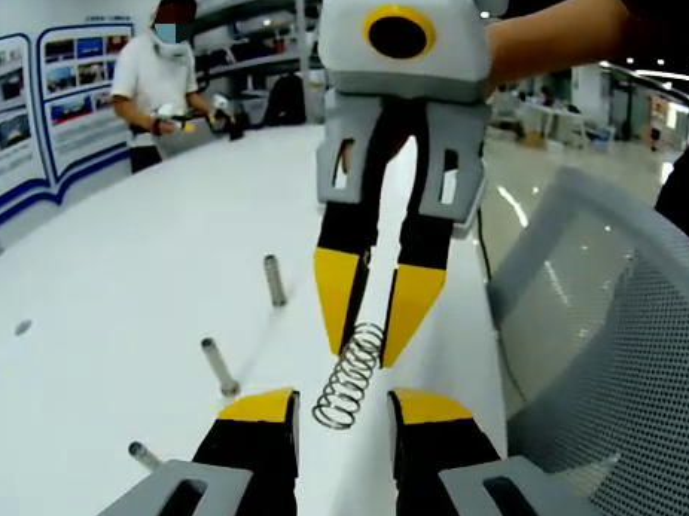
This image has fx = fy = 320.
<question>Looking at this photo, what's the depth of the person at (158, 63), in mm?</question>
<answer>1020 mm</answer>
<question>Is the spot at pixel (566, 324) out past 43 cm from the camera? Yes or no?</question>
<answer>no</answer>
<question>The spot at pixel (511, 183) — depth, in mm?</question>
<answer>2775 mm</answer>
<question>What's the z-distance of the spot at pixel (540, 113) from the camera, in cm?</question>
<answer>394.4 cm</answer>
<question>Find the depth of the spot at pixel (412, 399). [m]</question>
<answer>0.097 m</answer>
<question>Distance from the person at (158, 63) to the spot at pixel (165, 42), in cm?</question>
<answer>10.6 cm</answer>
